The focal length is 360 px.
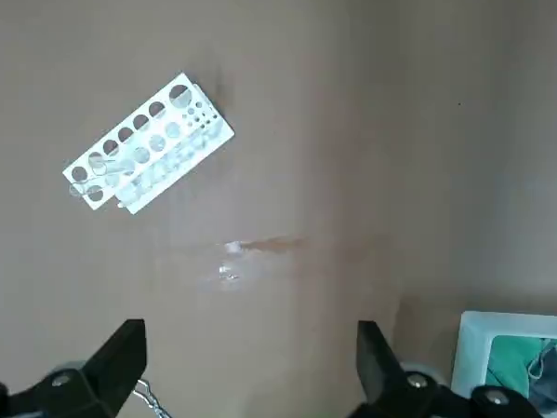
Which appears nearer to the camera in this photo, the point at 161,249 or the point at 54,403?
the point at 54,403

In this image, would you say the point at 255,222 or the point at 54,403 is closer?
the point at 54,403

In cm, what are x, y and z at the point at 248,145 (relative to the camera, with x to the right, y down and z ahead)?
(-4.9, -10.3, 58.7)

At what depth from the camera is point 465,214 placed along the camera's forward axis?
0.615 metres

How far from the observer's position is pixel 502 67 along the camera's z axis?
56.9cm

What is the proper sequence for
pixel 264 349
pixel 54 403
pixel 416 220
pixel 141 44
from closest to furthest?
pixel 54 403, pixel 141 44, pixel 416 220, pixel 264 349

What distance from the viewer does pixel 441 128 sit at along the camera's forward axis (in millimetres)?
586

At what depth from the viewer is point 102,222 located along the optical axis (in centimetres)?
60.8

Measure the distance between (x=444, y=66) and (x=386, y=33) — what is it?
0.105m

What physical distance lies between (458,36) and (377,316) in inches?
18.86

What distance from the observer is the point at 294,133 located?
58.5 centimetres

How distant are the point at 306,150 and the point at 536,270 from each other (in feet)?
1.501

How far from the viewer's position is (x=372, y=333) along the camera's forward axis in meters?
0.125

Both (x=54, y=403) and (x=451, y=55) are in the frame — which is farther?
(x=451, y=55)

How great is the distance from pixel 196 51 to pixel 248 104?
0.114m

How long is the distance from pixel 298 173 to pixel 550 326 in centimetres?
49.7

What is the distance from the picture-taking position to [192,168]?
589 mm

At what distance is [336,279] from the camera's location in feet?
2.081

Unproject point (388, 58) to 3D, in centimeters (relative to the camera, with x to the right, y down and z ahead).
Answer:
(17.1, -23.6, 56.4)

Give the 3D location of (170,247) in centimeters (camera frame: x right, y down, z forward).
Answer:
(-18.6, 6.6, 61.8)

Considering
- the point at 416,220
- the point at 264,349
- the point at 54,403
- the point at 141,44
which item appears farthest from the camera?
the point at 264,349

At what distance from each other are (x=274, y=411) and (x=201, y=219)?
0.394m

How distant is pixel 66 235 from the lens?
612mm
